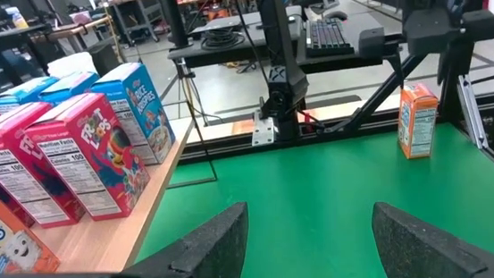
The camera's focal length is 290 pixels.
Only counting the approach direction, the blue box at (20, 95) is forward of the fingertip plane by 26.4 cm.
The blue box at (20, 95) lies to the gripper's left.
